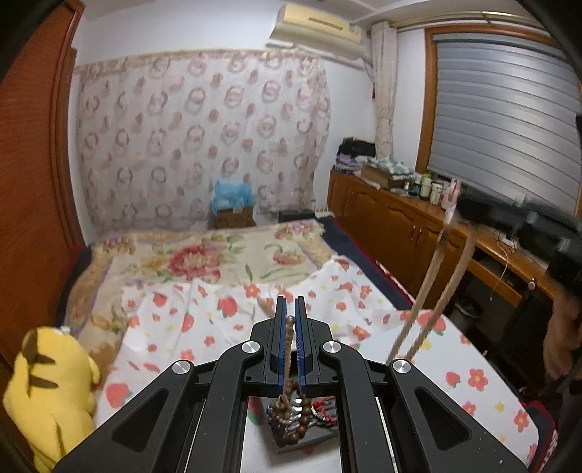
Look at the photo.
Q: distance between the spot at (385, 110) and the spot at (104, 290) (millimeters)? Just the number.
2402

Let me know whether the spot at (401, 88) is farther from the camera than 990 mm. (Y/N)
Y.

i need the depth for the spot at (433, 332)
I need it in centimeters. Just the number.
37.3

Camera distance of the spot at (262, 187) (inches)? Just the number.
78.8

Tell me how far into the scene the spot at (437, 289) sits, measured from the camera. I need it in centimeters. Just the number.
122.7

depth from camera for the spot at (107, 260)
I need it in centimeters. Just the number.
81.9

